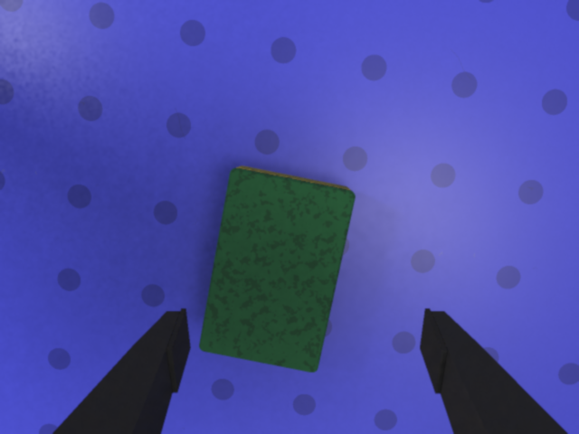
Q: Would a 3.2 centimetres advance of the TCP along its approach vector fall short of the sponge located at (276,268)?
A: yes
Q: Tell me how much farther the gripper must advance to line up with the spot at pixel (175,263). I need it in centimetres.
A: I'd say 9.8 centimetres.
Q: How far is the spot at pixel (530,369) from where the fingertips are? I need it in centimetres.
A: I'd put it at 17.2 centimetres.
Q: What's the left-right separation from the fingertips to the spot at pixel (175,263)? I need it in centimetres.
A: Around 6.6 centimetres left.
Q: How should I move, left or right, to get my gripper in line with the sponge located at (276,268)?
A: Going by the photo, left.
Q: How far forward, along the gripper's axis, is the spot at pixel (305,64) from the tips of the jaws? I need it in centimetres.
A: Approx. 12.6 centimetres.
